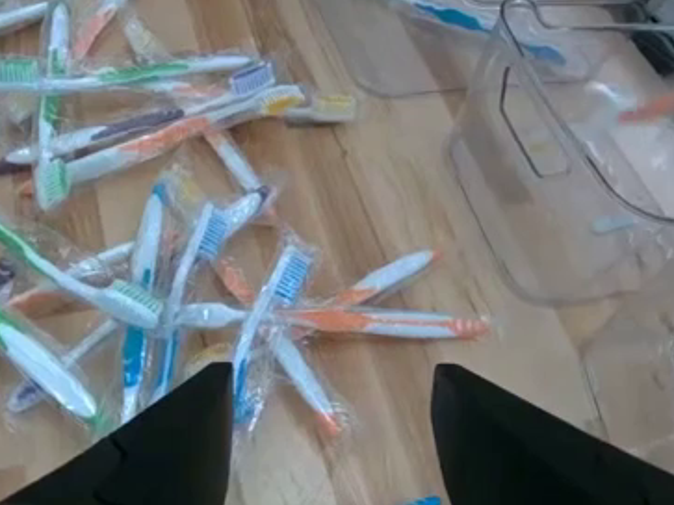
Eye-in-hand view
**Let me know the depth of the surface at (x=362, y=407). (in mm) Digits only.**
319

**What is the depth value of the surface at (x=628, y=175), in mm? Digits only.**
485

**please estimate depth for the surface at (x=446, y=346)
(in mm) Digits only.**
355

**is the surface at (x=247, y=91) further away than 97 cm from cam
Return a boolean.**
False

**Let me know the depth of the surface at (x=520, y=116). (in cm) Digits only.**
35.7

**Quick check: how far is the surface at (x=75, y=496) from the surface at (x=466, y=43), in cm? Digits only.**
52.2

